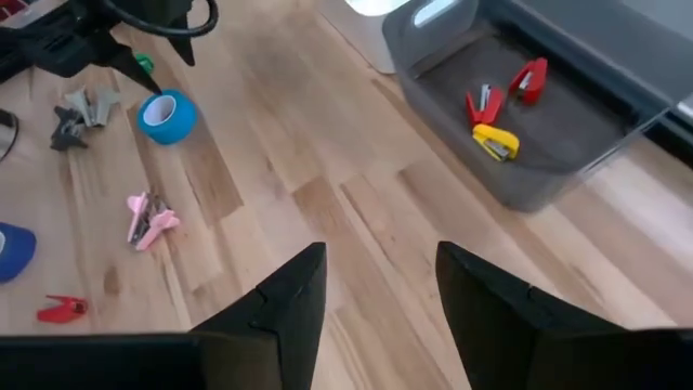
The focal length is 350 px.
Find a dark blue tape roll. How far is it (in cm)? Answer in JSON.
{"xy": [17, 239], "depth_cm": 37.5}
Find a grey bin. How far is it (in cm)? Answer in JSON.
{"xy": [468, 49], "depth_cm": 36.0}
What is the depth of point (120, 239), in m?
0.363
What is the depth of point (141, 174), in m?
0.396
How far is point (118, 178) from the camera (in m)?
0.402
